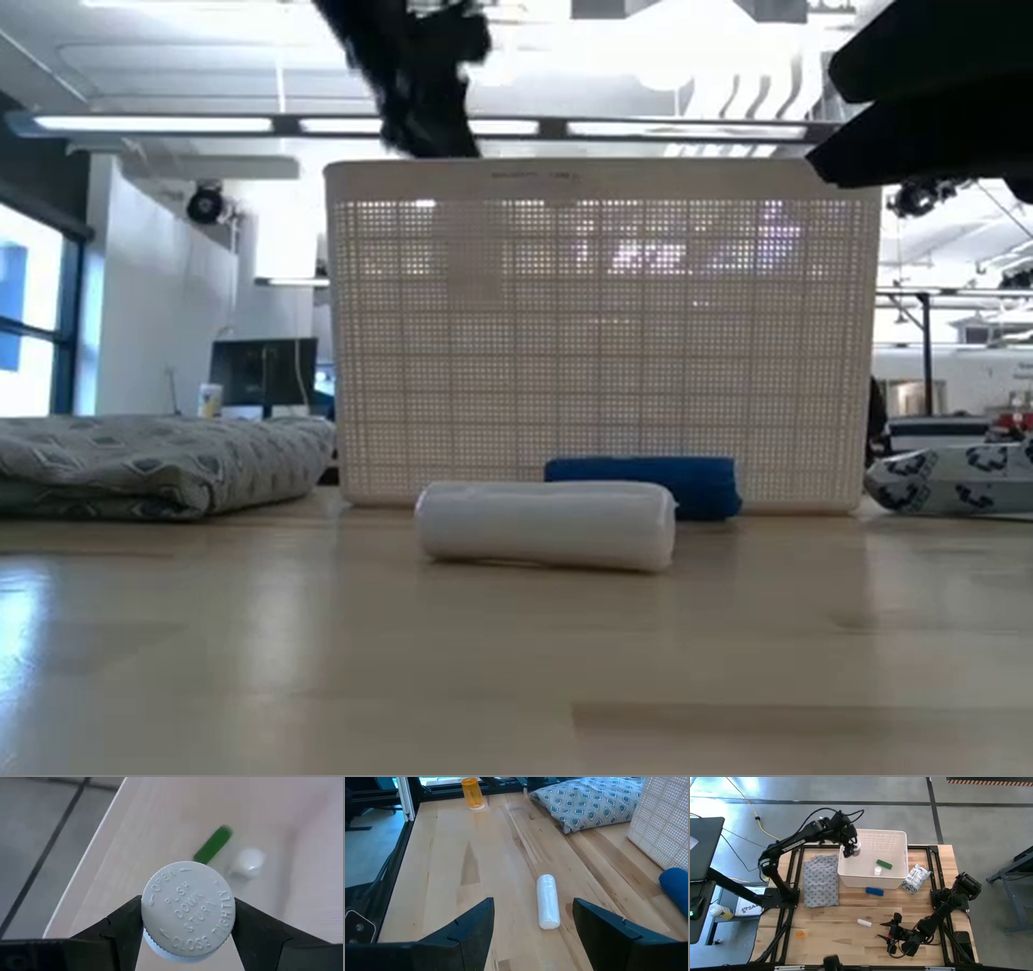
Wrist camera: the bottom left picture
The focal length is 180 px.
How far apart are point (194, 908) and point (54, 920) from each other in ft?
0.47

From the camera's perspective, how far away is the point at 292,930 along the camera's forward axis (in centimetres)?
6.6

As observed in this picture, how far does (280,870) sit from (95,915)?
0.35 metres

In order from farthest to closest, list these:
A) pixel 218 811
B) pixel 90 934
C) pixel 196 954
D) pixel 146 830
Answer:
pixel 218 811 → pixel 146 830 → pixel 196 954 → pixel 90 934

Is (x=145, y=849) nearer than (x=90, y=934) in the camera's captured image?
No

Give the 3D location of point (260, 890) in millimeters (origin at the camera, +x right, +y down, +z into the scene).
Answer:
(179, 34, 350)

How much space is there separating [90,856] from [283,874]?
0.36 meters

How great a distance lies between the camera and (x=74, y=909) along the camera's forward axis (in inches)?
7.17

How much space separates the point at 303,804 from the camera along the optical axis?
0.35 m

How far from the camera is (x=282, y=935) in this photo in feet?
0.20

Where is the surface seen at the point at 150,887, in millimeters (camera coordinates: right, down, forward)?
(-12, 8, 99)

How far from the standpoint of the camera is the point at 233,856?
0.38 metres

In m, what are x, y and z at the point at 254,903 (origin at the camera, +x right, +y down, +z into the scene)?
(0.166, 0.058, 0.344)

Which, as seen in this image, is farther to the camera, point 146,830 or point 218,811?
point 218,811

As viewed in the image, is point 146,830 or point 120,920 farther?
point 146,830

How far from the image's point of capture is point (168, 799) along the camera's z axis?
13.39 inches

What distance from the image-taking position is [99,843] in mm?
200

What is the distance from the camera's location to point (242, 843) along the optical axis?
388mm

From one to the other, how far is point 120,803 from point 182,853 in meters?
0.21

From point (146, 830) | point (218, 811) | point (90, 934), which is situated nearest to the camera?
point (90, 934)

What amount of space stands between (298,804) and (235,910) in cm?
39.0

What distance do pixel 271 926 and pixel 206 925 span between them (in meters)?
0.03

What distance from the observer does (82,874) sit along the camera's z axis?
0.18m
